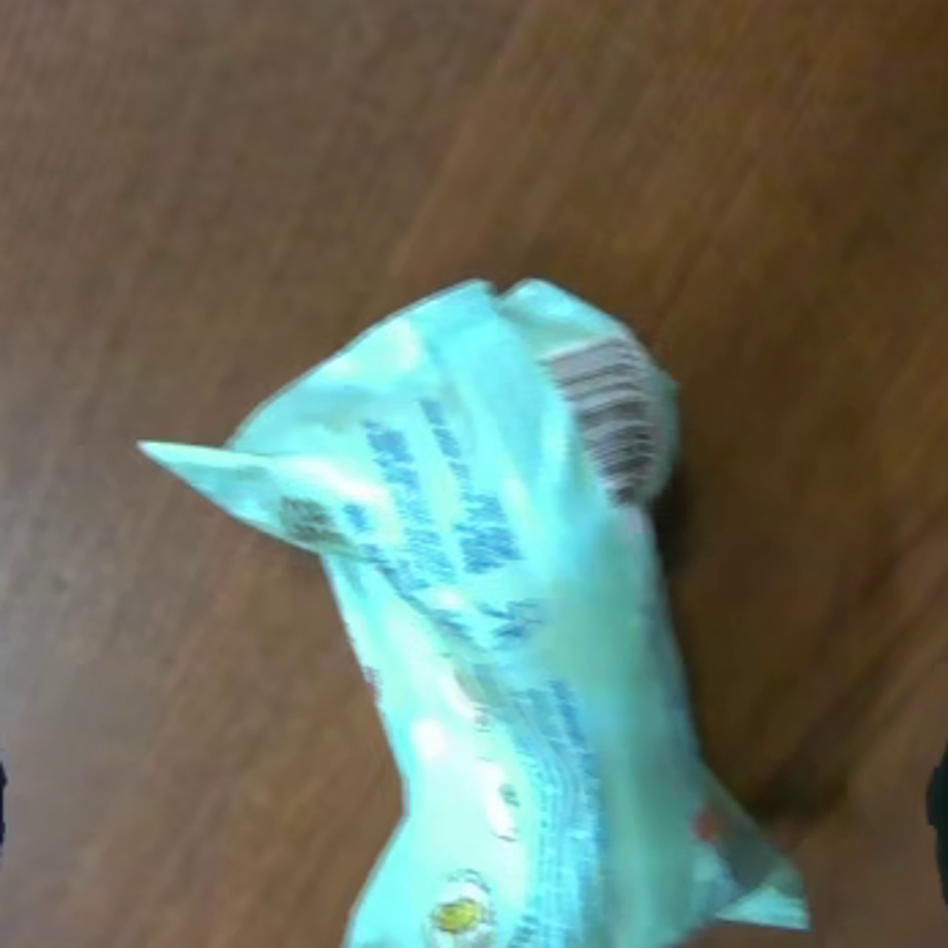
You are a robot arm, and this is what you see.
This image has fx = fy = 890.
In the camera image, the green packet at 457,460 is present on which side of the printed barcode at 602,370: left or right? -> left
If a box is put right beside the green packet at 457,460 on its right-hand side in the picture, is it horizontally closer to the printed barcode than the green packet at 457,460 is? -> yes
